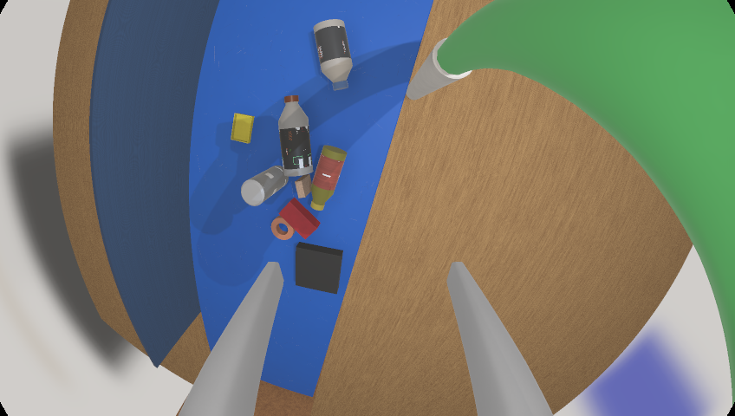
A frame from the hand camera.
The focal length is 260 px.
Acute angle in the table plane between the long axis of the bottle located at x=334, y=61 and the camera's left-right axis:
80°
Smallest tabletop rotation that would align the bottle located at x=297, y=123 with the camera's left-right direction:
87°
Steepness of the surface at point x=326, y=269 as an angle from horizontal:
0°
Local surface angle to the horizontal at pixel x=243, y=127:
0°
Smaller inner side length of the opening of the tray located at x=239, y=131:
4.7 cm
